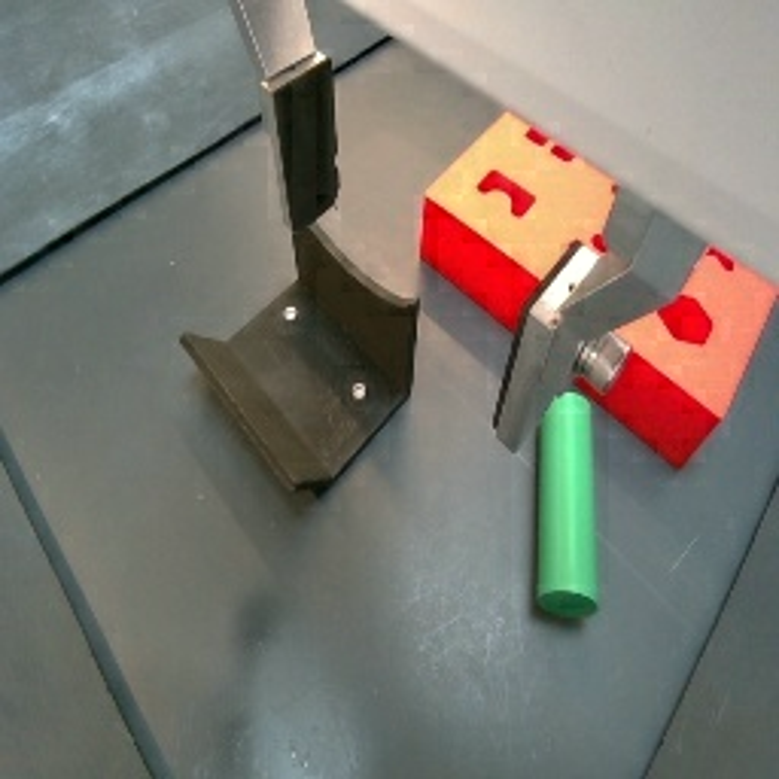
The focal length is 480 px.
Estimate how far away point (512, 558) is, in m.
0.291
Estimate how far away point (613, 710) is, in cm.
25.4
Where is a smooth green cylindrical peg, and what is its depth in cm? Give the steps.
Location: (567, 588)
Endpoints: (540, 505), (591, 505)
Apparent size = 591 - 540 = 51 px
Real size: about 2.9 cm
Distance = focal length * real size / apparent size = 480 * 2.9 / 51 = 27.3 cm
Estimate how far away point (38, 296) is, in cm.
37.9
